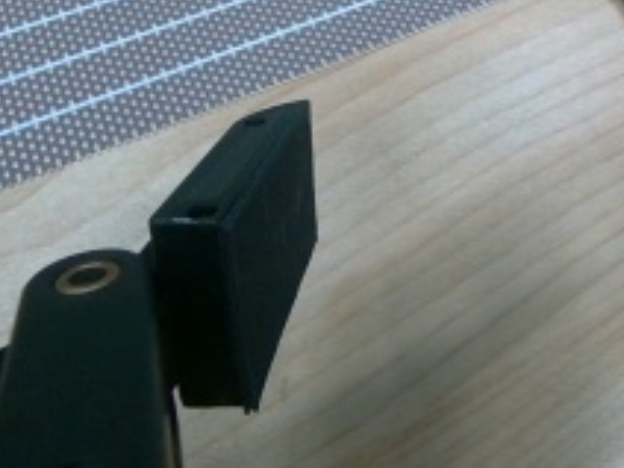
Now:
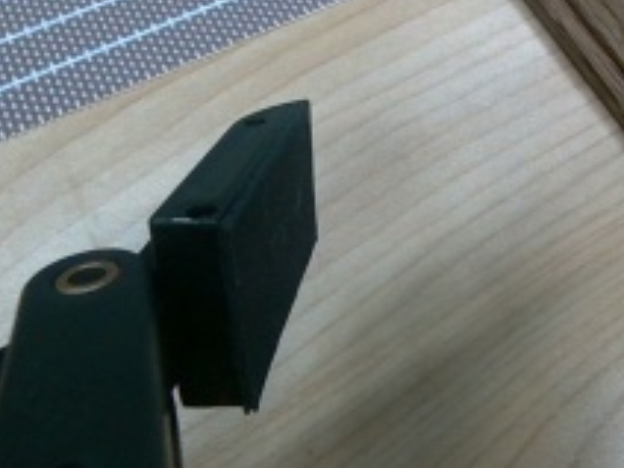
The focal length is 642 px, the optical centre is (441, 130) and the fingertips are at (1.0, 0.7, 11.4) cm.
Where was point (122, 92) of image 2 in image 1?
[225, 106]
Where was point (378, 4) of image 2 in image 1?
[499, 20]
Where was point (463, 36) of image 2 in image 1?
[586, 57]
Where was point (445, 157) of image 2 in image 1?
[573, 178]
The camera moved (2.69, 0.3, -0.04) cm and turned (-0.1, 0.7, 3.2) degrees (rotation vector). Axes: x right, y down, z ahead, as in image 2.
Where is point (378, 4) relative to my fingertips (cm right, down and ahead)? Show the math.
In image 1: (499, 20)
Lens distortion: small
Without the rotation = (499, 20) rotated by (0.1, -0.7, -3.2) degrees = (485, 16)
Parallax in x = 485 - 378 = 107 px
Pixels from centre = 485 - 441 = 44 px
Depth = (focal length · move right - pixels from centre · move ahead) / parallax = (642 · 2.69 - 44 · (-0.04)) / 107 = (1726.98 - (-1.76)) / 107 = 1728.74 / 107 = 16.2 cm
Right of the camera = (x - centre x) · depth / focal length = (378 - 441) · 16.2 / 642 = -1.6 cm
Down from the camera = (y - centre y) · depth / focal length = (4 - 130) · 16.2 / 642 = -3.2 cm
From the fingertips = (right, down, depth) - fingertips = (-1.6, -3.2, 16.2) - (1.0, 0.7, 11.4) = (-2.6, -3.9, 4.8) cm
Between the fingers? no
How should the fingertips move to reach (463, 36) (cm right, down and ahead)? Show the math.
In image 1: (586, 57)
Lens distortion: small
Without the rotation = (586, 57) rotated by (0.1, -0.7, -3.2) degrees = (573, 48)
Parallax in x = 573 - 463 = 110 px
Pixels from centre = 573 - 441 = 132 px
Depth = (focal length · move right - pixels from centre · move ahead) / parallax = (642 · 2.69 - 132 · (-0.04)) / 110 = (1726.98 - (-5.28)) / 110 = 1732.26 / 110 = 15.7 cm
Right of the camera = (x - centre x) · depth / focal length = (463 - 441) · 15.7 / 642 = 0.5 cm
Down from the camera = (y - centre y) · depth / focal length = (36 - 130) · 15.7 / 642 = -2.3 cm
From the fingertips = (right, down, depth) - fingertips = (0.5, -2.3, 15.7) - (1.0, 0.7, 11.4) = (-0.5, -3.0, 4.3) cm
Between the fingers? no
